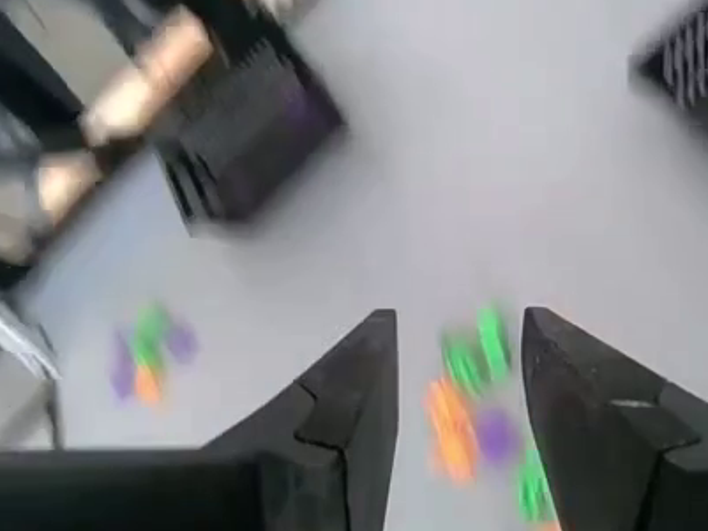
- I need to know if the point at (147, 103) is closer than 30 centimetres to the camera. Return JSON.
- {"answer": false}
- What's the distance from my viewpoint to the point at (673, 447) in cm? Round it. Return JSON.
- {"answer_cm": 6}
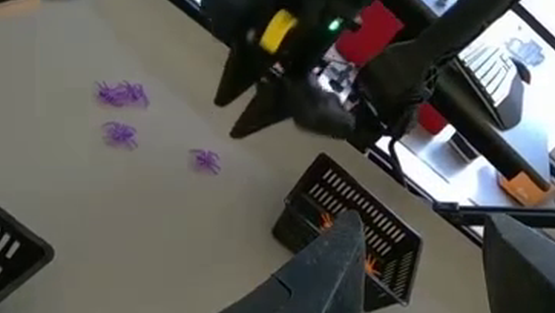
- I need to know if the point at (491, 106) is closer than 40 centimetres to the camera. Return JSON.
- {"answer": false}
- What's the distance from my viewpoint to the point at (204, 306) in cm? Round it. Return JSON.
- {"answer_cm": 40}
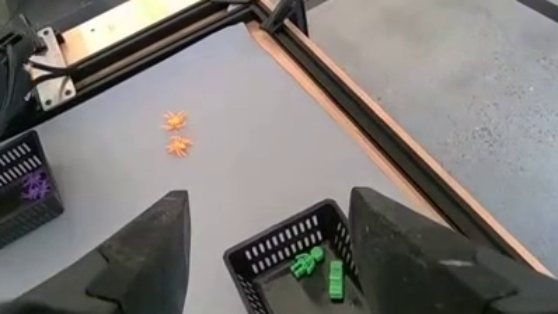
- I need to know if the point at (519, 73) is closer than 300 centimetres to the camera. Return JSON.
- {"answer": true}
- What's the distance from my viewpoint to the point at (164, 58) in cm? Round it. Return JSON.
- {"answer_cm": 64}
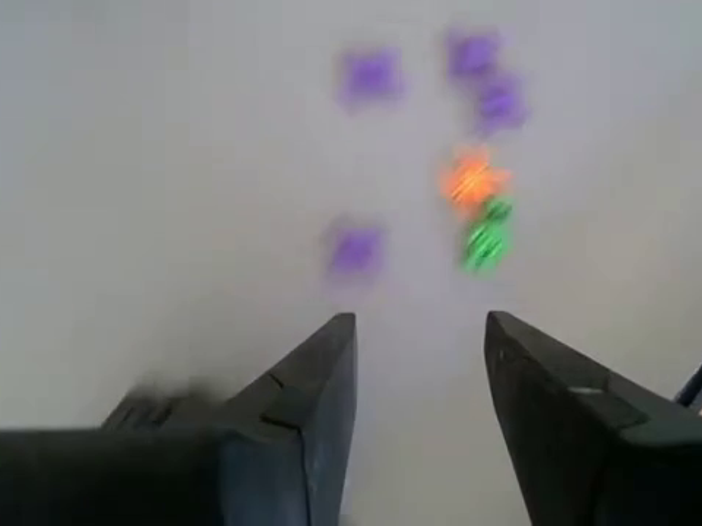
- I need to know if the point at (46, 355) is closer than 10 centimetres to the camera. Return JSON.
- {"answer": false}
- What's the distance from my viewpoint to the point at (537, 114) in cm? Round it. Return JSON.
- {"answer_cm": 22}
